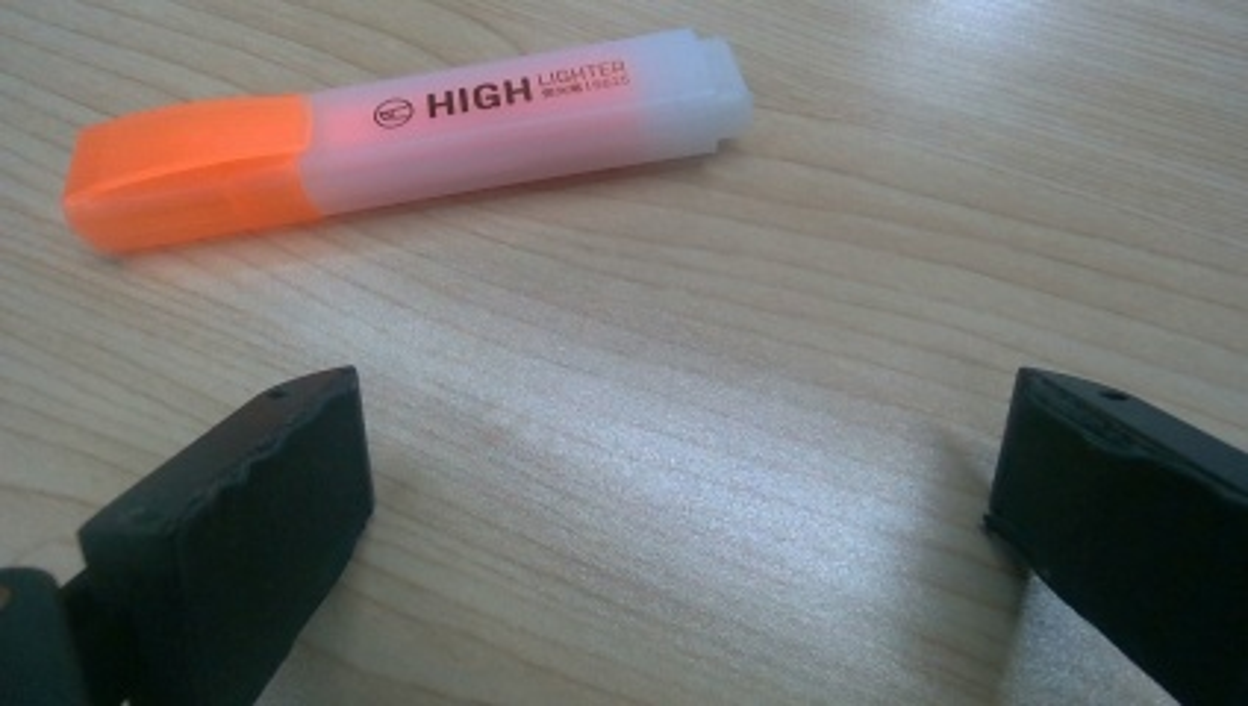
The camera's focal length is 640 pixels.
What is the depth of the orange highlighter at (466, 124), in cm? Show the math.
Physical size ≈ 12.1 cm
Opposite edges: (64, 194), (743, 77)
Size in pixels = √((743 − 64)² + (194 − 77)²) = 689 px
Distance from the camera = focal length × physical size ÷ size in pixels = 640 × 12.1 ÷ 689 = 11.2 cm
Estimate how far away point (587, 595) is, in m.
0.09
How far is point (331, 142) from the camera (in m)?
0.11
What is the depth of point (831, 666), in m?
0.09
